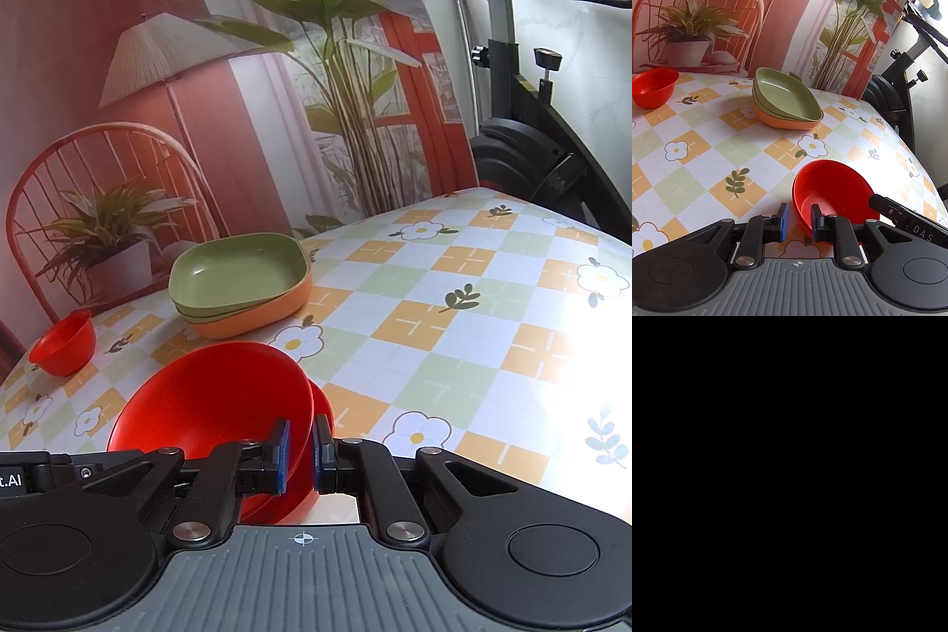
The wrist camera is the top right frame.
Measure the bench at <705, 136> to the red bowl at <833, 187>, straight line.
The distance is about 214 millimeters.
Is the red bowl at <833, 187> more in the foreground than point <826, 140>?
yep
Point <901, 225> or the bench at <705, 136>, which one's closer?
The nearer one is point <901, 225>.
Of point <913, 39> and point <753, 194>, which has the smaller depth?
Looks like point <753, 194>.
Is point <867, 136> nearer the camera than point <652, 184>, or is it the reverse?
It looks like point <652, 184> is nearer.
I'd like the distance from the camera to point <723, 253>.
I'd estimate 70 millimeters.
